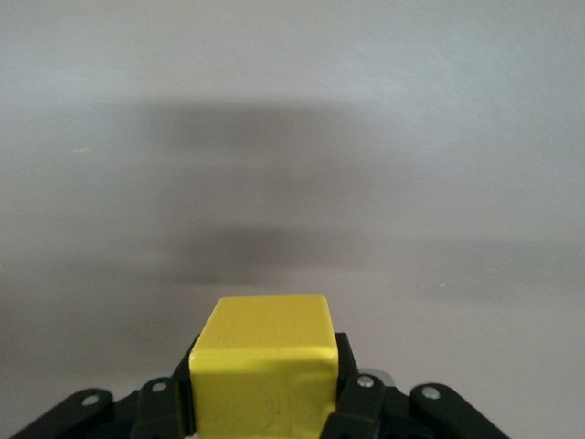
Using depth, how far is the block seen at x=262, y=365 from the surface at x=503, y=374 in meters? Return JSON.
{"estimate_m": 0.289}

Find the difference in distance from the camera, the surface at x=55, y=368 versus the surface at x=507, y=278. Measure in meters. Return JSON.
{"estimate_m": 0.073}

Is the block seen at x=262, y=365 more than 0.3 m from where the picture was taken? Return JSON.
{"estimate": false}

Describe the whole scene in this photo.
A yellow block with rounded edges sits at the bottom of the view, between black gripper parts fitted with screws. Behind it is a plain, greyish surface with soft, dark, blurry reflections or shadows. Nothing else of note is on the surface apart from a few tiny specks.

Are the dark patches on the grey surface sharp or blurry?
They are blurry, with soft, smeared edges.

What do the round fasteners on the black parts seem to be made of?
They seem to be made of metal.

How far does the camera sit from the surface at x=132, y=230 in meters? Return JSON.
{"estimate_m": 0.304}

